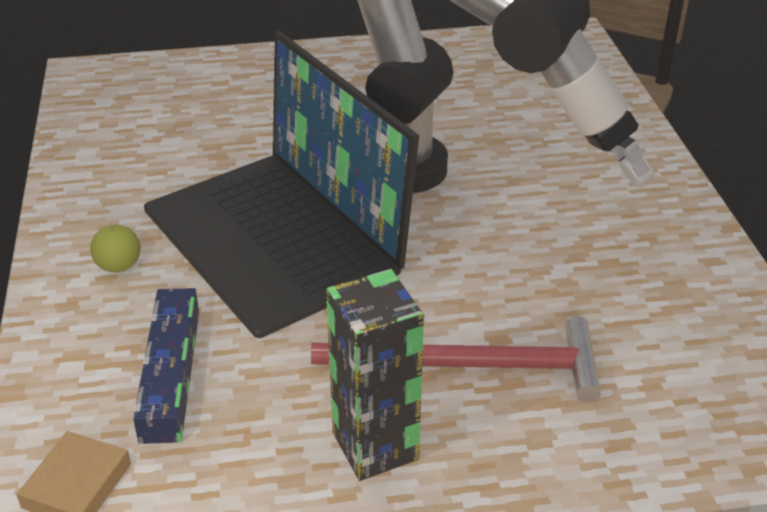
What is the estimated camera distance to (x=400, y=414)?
3.344 feet

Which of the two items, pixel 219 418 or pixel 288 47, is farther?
pixel 288 47

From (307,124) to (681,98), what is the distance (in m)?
2.045

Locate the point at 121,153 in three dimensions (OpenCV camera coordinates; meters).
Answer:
(-0.380, -0.149, 1.514)

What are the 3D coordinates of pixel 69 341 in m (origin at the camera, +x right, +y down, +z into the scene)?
(-0.366, 0.099, 1.213)

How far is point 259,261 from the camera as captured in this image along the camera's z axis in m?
1.307

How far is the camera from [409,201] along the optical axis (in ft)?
4.067

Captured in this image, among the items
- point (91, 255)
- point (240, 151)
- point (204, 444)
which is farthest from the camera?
point (240, 151)

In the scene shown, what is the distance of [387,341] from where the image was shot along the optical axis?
94.8cm

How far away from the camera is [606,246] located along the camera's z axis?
1348 millimetres

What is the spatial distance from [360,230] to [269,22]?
91.72 inches

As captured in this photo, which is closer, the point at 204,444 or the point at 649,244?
the point at 204,444

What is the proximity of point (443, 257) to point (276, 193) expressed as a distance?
253mm

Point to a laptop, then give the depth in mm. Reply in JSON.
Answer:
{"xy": [300, 201], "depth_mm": 1404}

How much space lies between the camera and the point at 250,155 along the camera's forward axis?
1510 millimetres

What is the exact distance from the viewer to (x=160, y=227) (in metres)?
1.366

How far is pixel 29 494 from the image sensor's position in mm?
1014

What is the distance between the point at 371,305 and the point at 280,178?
528 mm
